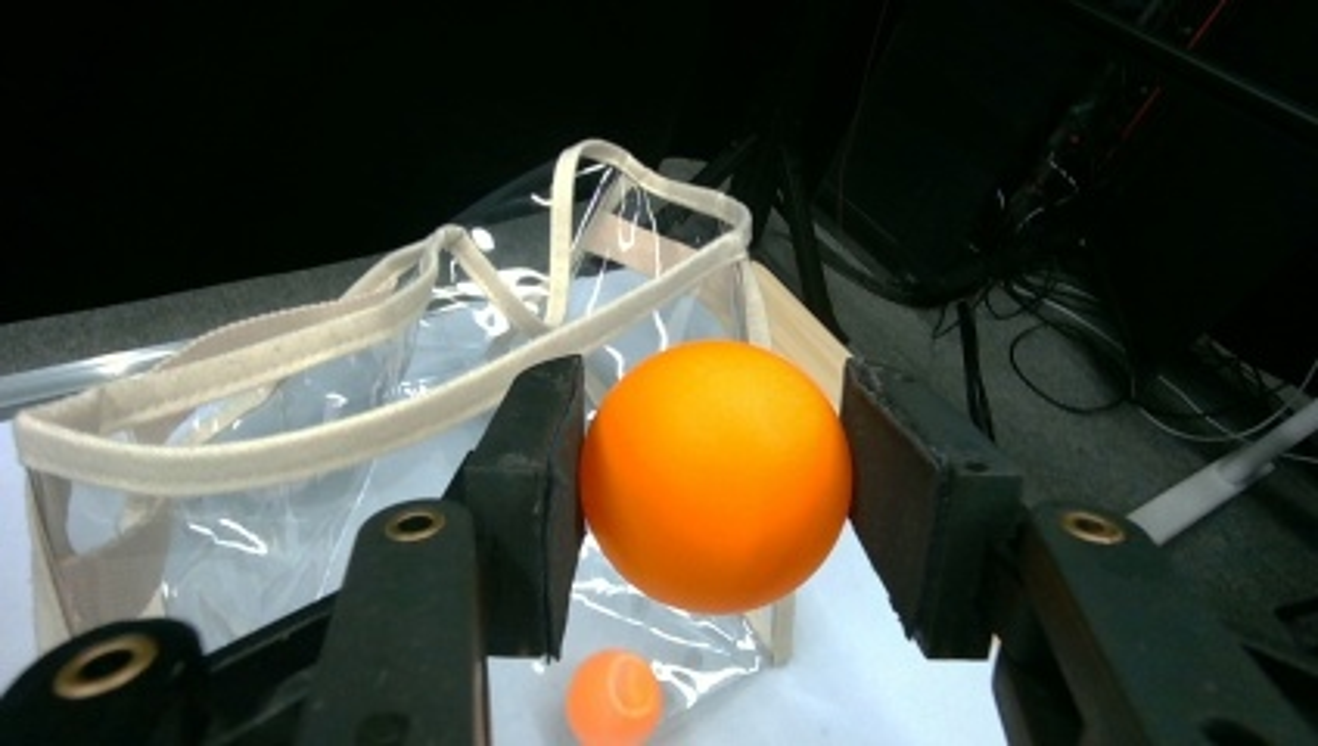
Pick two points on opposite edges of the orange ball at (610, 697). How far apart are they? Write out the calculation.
Actual span ≈ 3.8 cm
Endpoints: (567, 697), (660, 697)
Apparent span = 660 - 567 = 93 px
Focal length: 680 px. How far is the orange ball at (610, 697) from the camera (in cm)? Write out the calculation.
Distance = focal length × actual span / apparent span = 680 × 3.8 / 93 = 27.8 cm
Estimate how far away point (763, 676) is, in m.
0.32
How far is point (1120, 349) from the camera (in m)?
1.58
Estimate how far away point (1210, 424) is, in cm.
146.8
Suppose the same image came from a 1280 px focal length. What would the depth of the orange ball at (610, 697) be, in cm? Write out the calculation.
Distance = focal length × actual span / apparent span = 1280 × 3.8 / 93 = 52.3 cm
